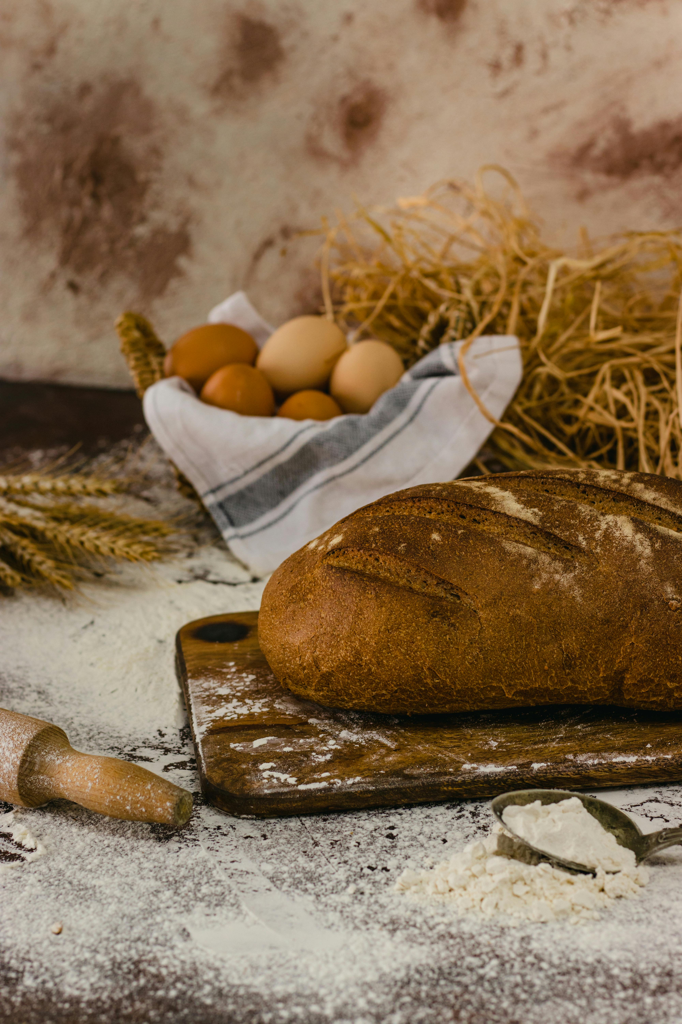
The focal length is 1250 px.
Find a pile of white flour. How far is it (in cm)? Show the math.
Pixel: (539, 881)
Edge pixels: (396, 887), (633, 858)
Size in the image = √((633 - 396)² + (887 - 858)²) = 239 px
Actual size ≈ 9.6 cm
Depth = focal length × actual size / size in the image = 1250 × 9.6 / 239 = 50.2 cm
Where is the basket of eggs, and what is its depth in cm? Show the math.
Pixel: (307, 418)
Edge pixels: (147, 418), (503, 409)
Size in the image = √((503 - 147)² + (418 - 409)²) = 356 px
Actual size ≈ 22.2 cm
Depth = focal length × actual size / size in the image = 1250 × 22.2 / 356 = 77.9 cm
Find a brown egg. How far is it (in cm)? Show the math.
Pixel: (209, 352)
Edge pixels: (164, 368), (252, 338)
Size in the image = √((252 - 164)² + (368 - 338)²) = 93 px
Actual size ≈ 6.0 cm
Depth = focal length × actual size / size in the image = 1250 × 6.0 / 93 = 80.6 cm
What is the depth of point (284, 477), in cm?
77.7
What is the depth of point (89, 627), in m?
0.694
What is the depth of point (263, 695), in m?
0.608
